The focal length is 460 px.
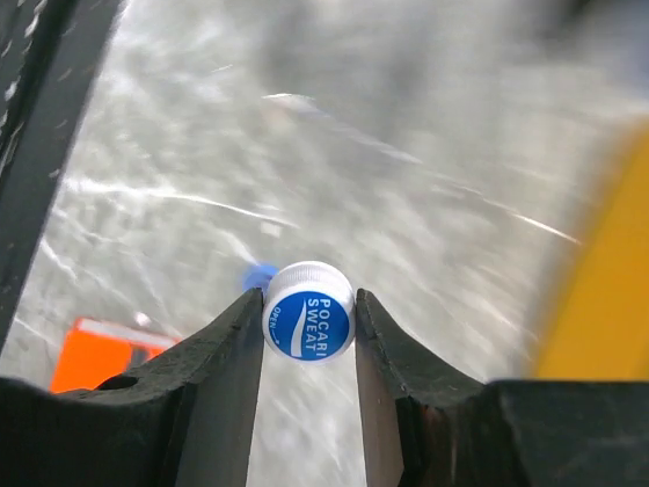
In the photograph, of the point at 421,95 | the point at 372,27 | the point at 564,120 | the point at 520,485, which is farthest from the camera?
the point at 564,120

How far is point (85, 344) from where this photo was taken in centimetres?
27.8

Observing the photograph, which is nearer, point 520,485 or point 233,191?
point 520,485

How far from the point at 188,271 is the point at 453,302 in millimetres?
219

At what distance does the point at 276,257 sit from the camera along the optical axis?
0.33 m

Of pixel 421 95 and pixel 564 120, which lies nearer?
pixel 421 95

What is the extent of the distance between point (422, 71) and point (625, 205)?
0.20 m

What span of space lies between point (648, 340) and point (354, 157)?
241 millimetres

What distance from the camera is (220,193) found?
1.007ft

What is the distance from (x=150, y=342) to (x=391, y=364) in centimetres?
25.3

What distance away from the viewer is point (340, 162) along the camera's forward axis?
12.93 inches

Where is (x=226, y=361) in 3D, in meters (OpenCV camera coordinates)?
(-0.020, 0.024, 0.094)

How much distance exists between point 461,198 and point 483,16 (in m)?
0.14

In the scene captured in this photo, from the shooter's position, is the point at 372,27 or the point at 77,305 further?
the point at 372,27

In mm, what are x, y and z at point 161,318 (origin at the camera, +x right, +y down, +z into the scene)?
(-112, 51, 313)

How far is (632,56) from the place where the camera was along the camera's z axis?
0.39 metres

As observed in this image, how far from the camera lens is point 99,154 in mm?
279

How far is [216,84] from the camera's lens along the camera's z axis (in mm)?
291

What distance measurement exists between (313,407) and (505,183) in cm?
24.3

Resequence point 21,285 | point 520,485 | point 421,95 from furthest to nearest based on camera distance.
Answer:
point 421,95
point 21,285
point 520,485

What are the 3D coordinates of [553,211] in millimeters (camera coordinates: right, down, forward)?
(202, -28, 401)

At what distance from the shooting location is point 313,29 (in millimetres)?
302

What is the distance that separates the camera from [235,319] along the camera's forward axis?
11.3 cm
